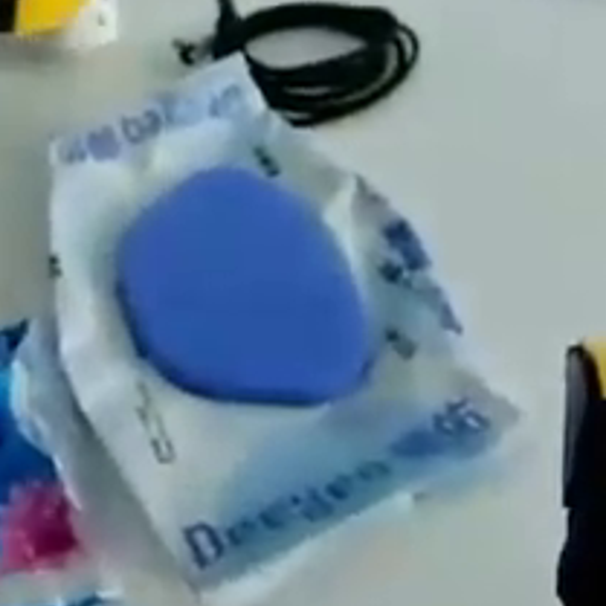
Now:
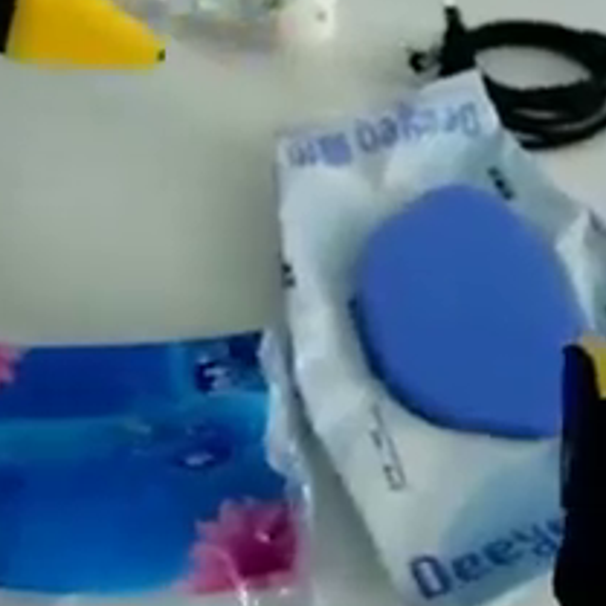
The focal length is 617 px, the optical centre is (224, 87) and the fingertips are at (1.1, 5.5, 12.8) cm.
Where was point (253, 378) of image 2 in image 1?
[23, 365]
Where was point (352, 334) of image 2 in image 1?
[118, 318]
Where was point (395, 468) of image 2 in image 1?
[163, 442]
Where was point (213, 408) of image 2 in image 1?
out of view
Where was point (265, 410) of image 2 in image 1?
[9, 388]
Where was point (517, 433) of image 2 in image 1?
[287, 400]
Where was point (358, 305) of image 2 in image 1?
[122, 290]
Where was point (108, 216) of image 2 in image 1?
out of view
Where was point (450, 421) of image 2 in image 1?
[217, 393]
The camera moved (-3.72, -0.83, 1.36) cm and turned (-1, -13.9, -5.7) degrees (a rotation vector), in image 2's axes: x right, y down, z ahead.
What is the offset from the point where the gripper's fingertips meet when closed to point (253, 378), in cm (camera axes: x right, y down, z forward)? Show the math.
Match in image 1: (23, 365)
Lens distortion: too large to triangulate
Estimated depth ≈ 17.4 cm
Right of the camera ≈ 0.9 cm
Down from the camera ≈ 8.9 cm
From the fingertips = (right, down, depth) − fingertips = (0.9, 8.9, 17.4) − (1.1, 5.5, 12.8) = (-0.2, 3.4, 4.6) cm
Between the fingers? no
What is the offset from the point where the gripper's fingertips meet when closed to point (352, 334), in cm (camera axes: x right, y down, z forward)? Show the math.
Match in image 1: (118, 318)
Lens distortion: too large to triangulate
Estimated depth ≈ 18.9 cm
Right of the camera ≈ 4.2 cm
Down from the camera ≈ 8.2 cm
From the fingertips = (right, down, depth) − fingertips = (4.2, 8.2, 18.9) − (1.1, 5.5, 12.8) = (3.1, 2.7, 6.1) cm
Between the fingers? no
